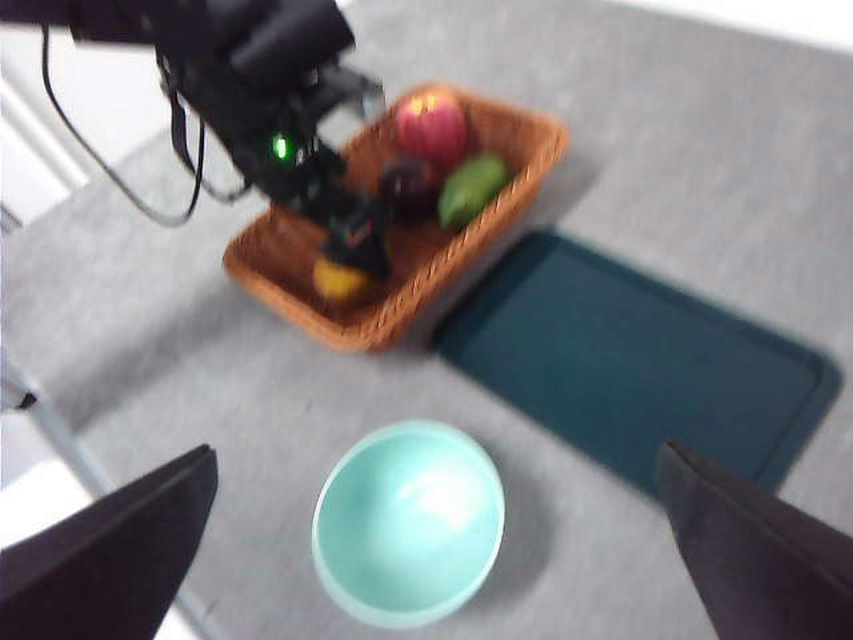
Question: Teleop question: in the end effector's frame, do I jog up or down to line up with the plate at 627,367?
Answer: down

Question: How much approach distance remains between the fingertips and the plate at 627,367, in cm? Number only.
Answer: 30.3

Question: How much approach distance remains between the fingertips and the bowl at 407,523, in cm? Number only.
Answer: 23.7

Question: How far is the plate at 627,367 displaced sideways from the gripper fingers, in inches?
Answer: 5.6 right

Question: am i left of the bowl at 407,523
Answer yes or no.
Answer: No.

